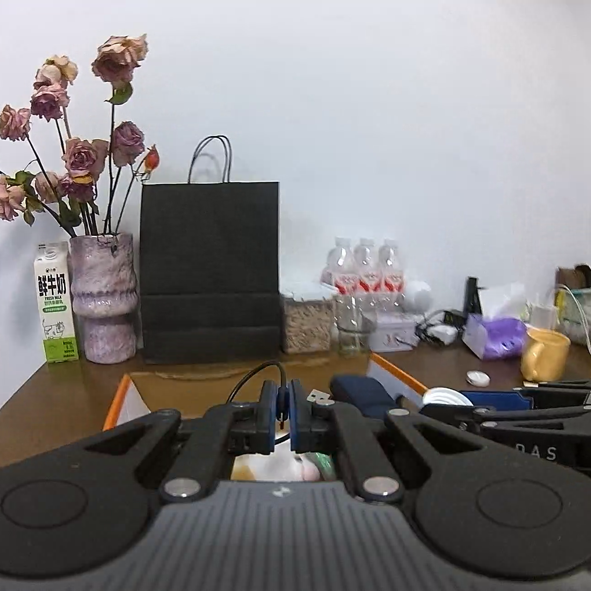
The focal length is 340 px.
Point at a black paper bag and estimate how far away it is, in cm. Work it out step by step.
Pixel: (208, 241)
Opposite edges: (140, 252), (278, 248)
Apparent span = √((278 - 140)² + (252 - 248)²) = 138 px
Actual span ≈ 24.7 cm
Distance from the camera = focal length × actual span / apparent span = 340 × 24.7 / 138 = 60.9 cm
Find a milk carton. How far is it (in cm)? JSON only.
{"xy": [52, 261], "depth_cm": 53.0}
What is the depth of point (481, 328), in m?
0.616
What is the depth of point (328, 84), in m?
0.658
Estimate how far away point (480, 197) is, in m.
0.801
